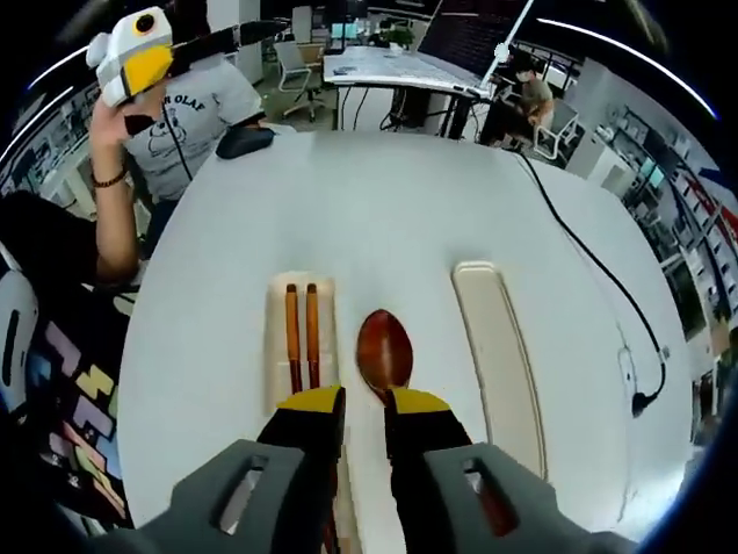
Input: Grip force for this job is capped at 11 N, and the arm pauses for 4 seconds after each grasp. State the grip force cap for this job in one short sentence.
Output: The grip force is capped at 11 N.
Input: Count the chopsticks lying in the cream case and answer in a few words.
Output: Two chopsticks
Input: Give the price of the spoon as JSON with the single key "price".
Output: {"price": "cannot tell from the photo"}
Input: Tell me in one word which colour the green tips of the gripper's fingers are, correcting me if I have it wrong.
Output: Yellow
Input: What's the depth of point [406, 155] in this frame? Answer in a sentence.
Output: In this image, the depth of point [406, 155] is roughly 0.338 m.
